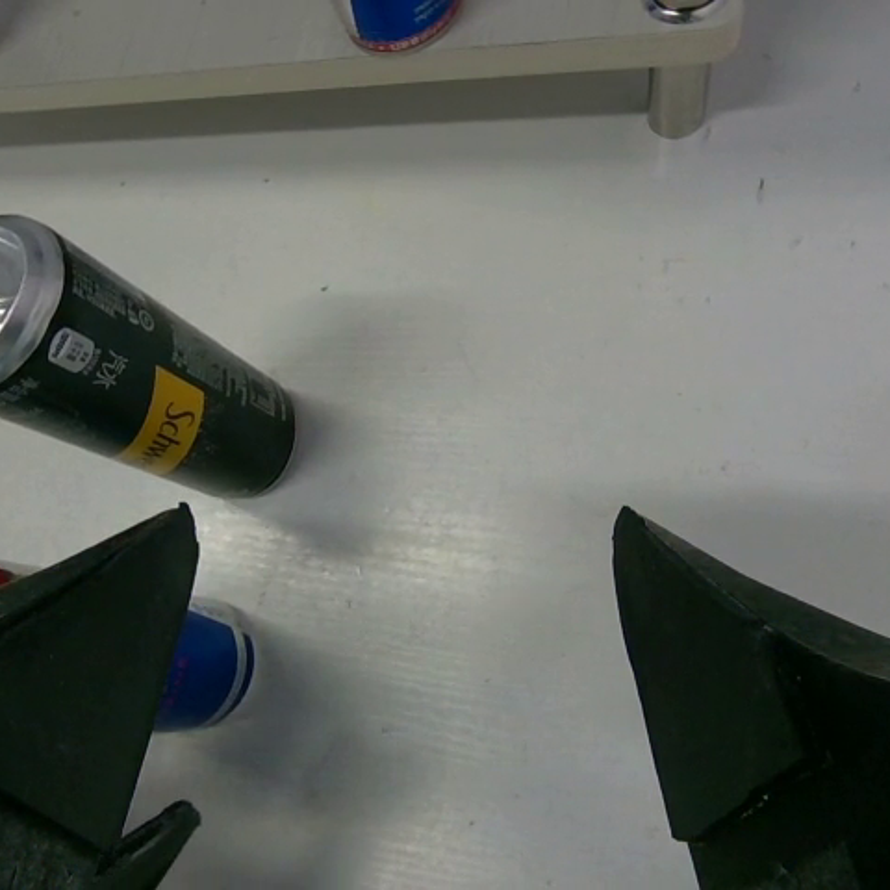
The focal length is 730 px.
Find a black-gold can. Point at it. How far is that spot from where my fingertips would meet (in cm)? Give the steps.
Where the fingertips would meet: pixel (400, 532), depth ≈ 14.9 cm
Black-gold can: pixel (23, 329), depth ≈ 18.9 cm
Ahead = object depth - fingertip depth = 18.9 - 14.9 = 4.0 cm
Right of the fingertips ≈ -10.0 cm
Down from the fingertips ≈ -4.8 cm
Straight-line distance = sqrt(ahead^2 + right^2 + down^2) = sqrt(4.0^2 + (-10.0)^2 + (-4.8)^2) = 11.8 cm
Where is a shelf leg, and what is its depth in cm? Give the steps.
Position in the image: (681, 84)
Edge pixels: (649, 101), (705, 101)
Size in the image = 705 - 649 = 56 px
True size ≈ 2.2 cm
Depth = focal length * true size / size in the image = 730 * 2.2 / 56 = 28.7 cm
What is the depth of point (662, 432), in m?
0.279
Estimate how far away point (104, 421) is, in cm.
22.1
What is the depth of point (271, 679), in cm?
29.2
